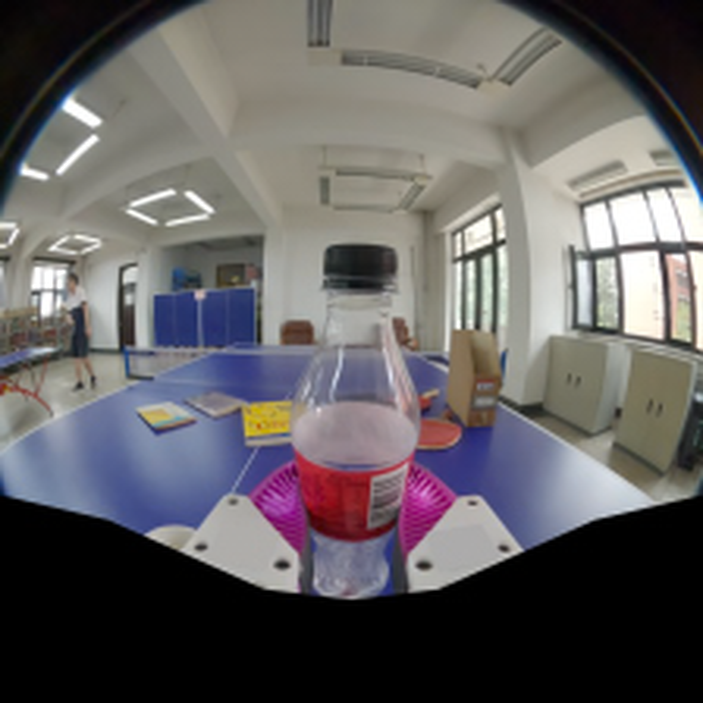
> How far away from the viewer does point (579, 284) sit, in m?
2.573 meters.
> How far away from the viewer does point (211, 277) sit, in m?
8.191 meters.
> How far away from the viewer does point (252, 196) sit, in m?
3.900 meters.
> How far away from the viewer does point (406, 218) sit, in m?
6.173 meters.
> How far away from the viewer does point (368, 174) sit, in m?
3.498 meters.
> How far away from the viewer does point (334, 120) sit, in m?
2.181 meters.
